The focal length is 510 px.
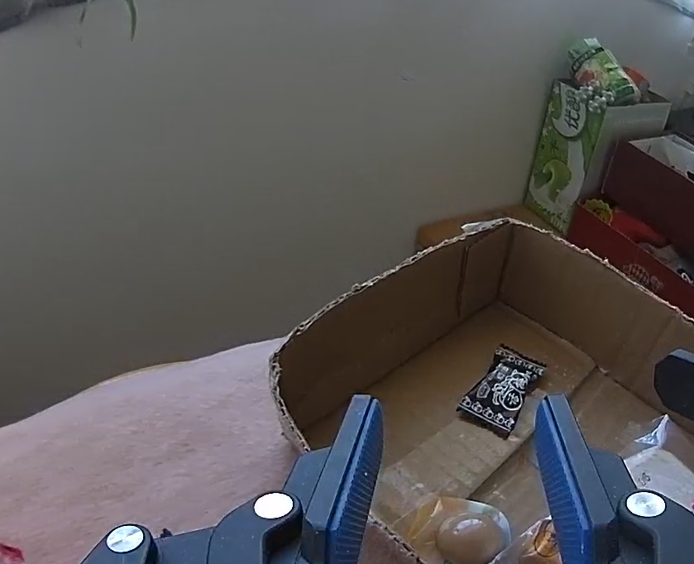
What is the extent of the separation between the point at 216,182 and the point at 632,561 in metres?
0.624

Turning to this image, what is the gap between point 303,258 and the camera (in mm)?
756

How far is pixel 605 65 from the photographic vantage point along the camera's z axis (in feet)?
2.122

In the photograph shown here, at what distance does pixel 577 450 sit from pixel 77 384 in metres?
0.788

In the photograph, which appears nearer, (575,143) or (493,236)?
(493,236)

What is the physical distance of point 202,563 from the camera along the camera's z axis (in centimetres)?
7.2

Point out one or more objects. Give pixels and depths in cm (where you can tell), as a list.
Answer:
- clear wrapper (467, 540)
- cardboard box (387, 324): 25.3 cm
- pinkish cloth (56, 474): 22.1 cm

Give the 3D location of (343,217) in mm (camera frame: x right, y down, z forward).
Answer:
(-6, -93, 742)

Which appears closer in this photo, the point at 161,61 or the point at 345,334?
the point at 345,334

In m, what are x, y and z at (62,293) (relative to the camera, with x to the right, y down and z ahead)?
(-0.389, 0.015, 0.610)

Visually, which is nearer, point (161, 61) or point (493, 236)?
point (493, 236)

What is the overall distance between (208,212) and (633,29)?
2.463ft

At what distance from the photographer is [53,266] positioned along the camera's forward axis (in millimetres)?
584

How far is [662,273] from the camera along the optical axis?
0.616 m

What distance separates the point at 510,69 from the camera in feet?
2.249

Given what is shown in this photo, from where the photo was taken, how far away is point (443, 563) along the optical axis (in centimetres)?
18.3

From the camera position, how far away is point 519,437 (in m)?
0.229

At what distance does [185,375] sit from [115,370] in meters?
0.532
